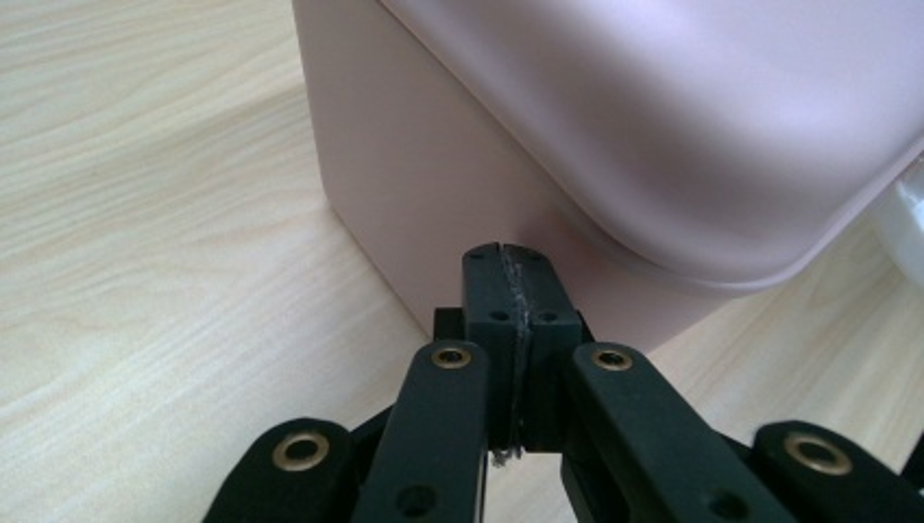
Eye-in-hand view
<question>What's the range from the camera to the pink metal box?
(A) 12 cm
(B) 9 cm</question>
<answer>B</answer>
